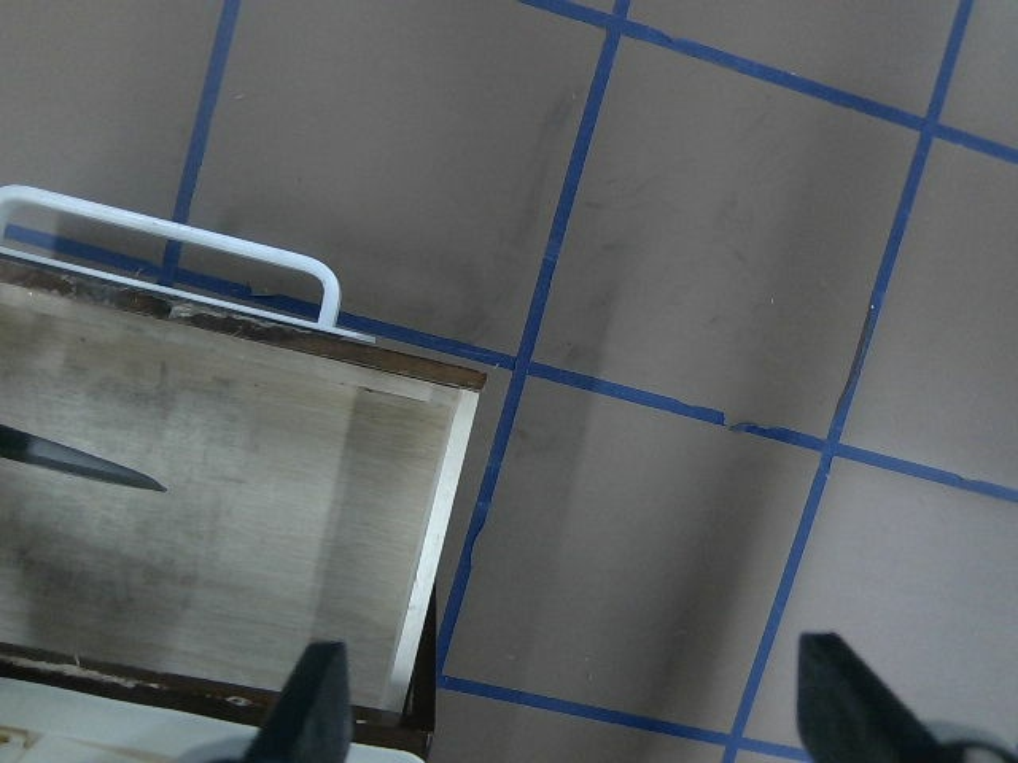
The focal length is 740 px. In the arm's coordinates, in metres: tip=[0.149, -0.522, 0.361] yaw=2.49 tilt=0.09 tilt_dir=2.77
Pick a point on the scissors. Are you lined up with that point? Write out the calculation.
Scissors: at (19, 445)
Going straight down, the gripper lands at: (486, 429)
Offset right in the image ≈ -0.244 m
Offset up in the image ≈ 0.015 m (measured parallel to the ground, though from here the point appears below the landing spot)
Image right, in the arm's axes = (cos(yaw), sin(yaw)) = (cos(2.49), sin(2.49)) = (-0.795, 0.606)
Image up, in the arm's axes = (-sin(yaw), cos(yaw)) = (-0.606, -0.795)
Move = offset right · image right + offset up · image up = -0.244 · (-0.795, 0.606) + 0.015 · (-0.606, -0.795) = (0.185, -0.160) m
New position = tip + move = (0.149, -0.522) + (0.185, -0.160) = (0.334, -0.682) m
Distance to move = √(0.185² + (-0.160)²) = 0.245 m
Lined up (within 0.02 m)? 0.245 ≥ 0.02, so no
